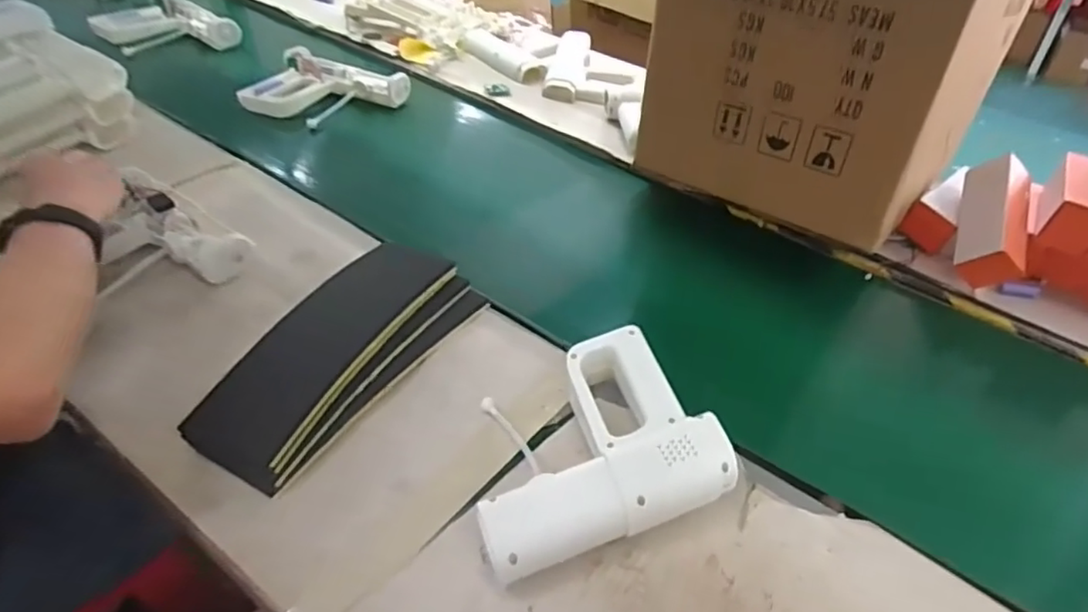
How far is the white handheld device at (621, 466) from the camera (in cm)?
53.5
